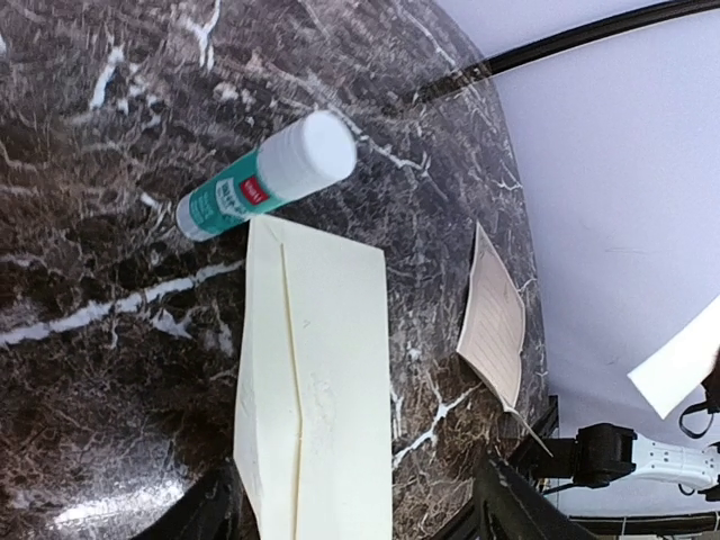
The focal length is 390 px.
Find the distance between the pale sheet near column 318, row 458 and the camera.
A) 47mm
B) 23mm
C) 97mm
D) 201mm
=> D
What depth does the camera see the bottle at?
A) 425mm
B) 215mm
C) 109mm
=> C
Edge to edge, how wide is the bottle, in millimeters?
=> 21mm
